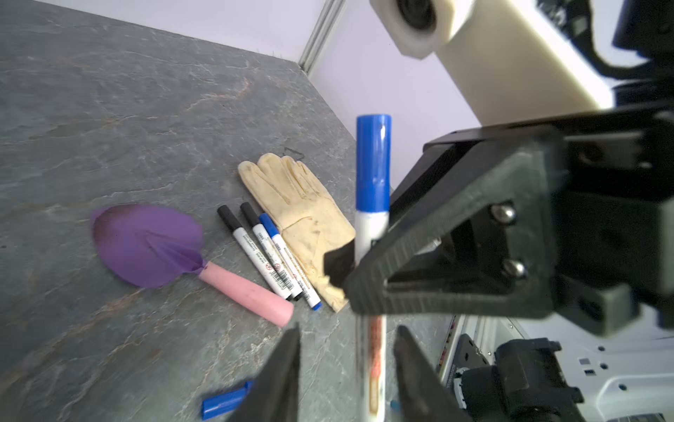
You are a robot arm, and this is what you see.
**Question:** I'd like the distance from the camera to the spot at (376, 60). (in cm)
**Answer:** Looks like 61.0 cm.

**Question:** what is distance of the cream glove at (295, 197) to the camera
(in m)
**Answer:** Roughly 0.373 m from the viewpoint.

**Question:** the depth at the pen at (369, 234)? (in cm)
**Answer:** I'd say 9.5 cm.

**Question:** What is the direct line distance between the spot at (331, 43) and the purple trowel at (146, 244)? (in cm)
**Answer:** Just about 67.2 cm.

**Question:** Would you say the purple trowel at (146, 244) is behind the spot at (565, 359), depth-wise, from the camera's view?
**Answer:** no

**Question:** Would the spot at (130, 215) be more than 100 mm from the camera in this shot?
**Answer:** yes

